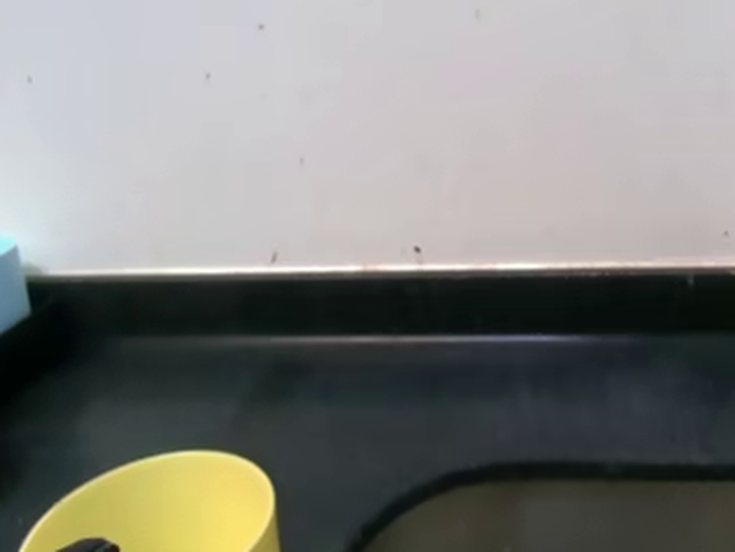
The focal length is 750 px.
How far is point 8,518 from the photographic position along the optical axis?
404 millimetres

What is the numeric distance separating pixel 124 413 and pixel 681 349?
356 mm

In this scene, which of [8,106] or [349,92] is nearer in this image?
[349,92]

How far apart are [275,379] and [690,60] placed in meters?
0.327

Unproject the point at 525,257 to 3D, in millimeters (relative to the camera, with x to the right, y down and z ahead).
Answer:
(108, -12, 501)

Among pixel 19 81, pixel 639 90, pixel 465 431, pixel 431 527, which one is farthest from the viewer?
pixel 19 81

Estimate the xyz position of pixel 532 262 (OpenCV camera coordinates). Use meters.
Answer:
(0.113, -0.009, 0.502)

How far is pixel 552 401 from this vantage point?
1.406 feet

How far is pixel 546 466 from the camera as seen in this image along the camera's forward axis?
1.217 ft

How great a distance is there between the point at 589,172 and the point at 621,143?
2.7 cm

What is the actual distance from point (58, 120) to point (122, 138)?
43mm

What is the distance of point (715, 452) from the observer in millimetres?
362

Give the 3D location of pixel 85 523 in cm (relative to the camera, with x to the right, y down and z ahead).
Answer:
(-9.3, 8.3, 26.2)

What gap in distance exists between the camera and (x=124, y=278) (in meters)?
0.561

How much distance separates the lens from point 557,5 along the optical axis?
0.444 meters

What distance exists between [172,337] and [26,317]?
9.2cm

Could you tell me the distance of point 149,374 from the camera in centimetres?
53.0

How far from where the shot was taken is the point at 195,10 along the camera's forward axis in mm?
492

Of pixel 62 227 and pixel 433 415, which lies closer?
pixel 433 415

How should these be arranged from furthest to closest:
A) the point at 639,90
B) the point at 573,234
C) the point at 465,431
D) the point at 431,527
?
the point at 573,234
the point at 639,90
the point at 465,431
the point at 431,527

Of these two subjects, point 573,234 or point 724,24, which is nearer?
point 724,24

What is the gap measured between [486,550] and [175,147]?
0.336m

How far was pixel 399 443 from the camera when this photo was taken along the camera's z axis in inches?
16.32
